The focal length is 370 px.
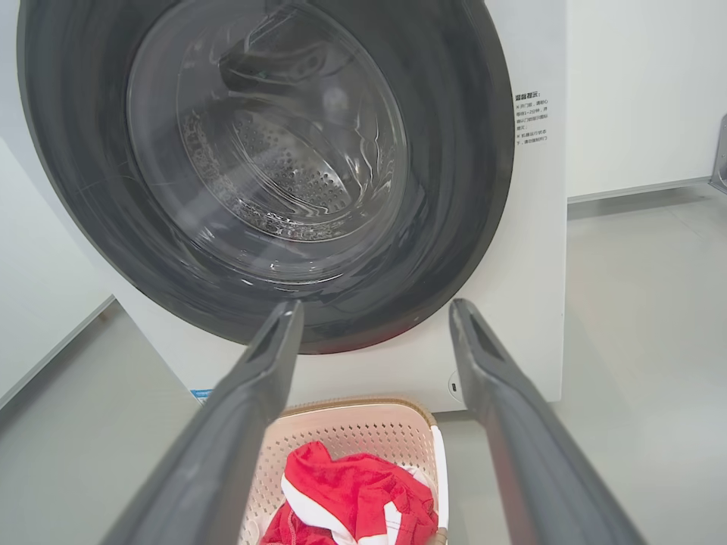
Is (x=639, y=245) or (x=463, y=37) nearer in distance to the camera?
(x=463, y=37)

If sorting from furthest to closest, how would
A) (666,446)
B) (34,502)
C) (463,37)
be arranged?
(34,502) > (666,446) > (463,37)

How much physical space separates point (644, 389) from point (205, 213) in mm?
700

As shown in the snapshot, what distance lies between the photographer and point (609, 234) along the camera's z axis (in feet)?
3.195

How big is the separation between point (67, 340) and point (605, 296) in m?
1.495

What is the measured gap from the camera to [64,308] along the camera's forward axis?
3.909 ft

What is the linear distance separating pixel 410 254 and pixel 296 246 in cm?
15.1

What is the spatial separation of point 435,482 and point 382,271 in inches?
10.39

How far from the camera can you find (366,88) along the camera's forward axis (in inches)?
15.45

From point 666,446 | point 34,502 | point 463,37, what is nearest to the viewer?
point 463,37

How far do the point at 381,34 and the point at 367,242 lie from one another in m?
0.211

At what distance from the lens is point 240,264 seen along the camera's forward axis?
0.495m

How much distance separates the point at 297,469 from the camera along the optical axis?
0.493m

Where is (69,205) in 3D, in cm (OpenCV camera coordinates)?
(-33.4, -7.5, 44.8)

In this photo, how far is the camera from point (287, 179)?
47.8cm

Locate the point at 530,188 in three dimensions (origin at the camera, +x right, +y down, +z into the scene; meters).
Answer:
(0.184, -0.093, 0.409)

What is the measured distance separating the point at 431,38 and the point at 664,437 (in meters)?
0.585

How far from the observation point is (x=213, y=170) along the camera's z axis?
0.480 m

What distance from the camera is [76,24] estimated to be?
0.360 m

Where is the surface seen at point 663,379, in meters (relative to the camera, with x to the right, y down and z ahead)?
(0.483, 0.172, 0.553)

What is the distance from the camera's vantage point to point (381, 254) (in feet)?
1.498

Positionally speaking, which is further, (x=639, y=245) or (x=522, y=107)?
(x=639, y=245)

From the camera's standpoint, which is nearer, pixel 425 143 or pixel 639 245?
pixel 425 143
